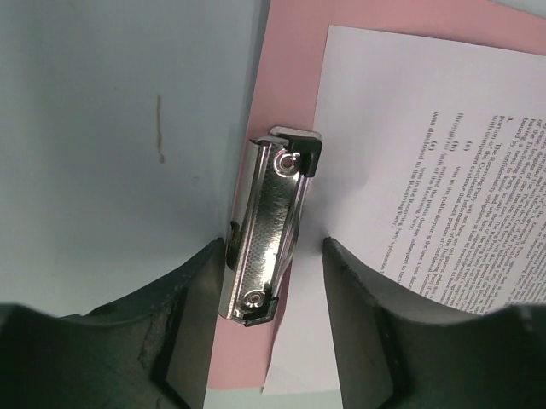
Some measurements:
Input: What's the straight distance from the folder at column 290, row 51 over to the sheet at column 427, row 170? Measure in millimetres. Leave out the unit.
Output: 83
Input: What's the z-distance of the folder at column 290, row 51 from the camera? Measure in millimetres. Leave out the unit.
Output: 122
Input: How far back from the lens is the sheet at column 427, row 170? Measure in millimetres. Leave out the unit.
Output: 156
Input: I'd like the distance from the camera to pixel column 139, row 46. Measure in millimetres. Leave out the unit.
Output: 115
